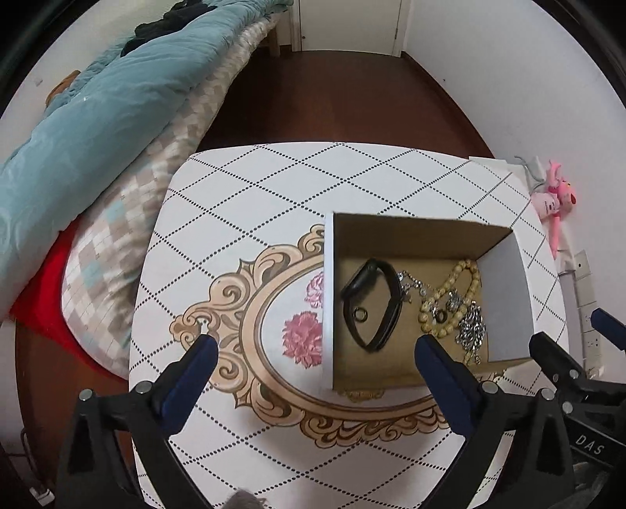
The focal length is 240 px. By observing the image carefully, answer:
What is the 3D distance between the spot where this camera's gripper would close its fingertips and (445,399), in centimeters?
7.9

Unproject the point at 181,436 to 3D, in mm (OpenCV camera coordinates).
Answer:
(-128, 164, 161)

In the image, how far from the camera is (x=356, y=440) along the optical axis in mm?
166

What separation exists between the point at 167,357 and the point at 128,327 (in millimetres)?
95

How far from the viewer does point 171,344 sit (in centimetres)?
19.6

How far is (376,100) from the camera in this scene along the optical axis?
1042 mm

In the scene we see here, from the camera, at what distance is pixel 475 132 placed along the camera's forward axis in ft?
2.865

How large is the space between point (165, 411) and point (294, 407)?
0.145 meters

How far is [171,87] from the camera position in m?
0.253

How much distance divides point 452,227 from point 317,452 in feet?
0.724

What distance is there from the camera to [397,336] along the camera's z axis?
0.653 ft

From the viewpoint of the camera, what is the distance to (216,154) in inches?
11.29

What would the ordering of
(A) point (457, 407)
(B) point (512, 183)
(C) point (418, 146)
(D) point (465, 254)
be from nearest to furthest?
(A) point (457, 407) < (D) point (465, 254) < (B) point (512, 183) < (C) point (418, 146)

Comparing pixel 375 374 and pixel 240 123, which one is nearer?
pixel 375 374

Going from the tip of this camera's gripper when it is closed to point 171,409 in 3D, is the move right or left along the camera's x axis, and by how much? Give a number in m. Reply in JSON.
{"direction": "left", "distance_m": 0.048}

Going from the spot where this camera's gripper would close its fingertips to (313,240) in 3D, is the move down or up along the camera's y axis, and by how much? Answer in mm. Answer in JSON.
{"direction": "up", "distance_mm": 60}

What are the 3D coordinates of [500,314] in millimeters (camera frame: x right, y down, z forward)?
(179, 46, 176)

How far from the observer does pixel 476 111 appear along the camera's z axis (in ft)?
2.679

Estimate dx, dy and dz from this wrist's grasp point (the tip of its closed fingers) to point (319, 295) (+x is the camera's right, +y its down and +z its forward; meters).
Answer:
(0.005, -0.009, 0.085)

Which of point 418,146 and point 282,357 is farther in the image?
point 418,146

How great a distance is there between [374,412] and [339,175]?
24.9 cm

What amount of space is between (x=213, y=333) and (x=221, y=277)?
54 mm

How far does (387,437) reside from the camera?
0.544ft

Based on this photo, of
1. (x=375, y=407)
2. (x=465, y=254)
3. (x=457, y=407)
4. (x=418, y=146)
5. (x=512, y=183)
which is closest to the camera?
(x=457, y=407)

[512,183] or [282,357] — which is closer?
[282,357]

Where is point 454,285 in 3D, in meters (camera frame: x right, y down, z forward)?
(0.141, 0.019, 0.213)

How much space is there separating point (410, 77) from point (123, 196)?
184.3cm
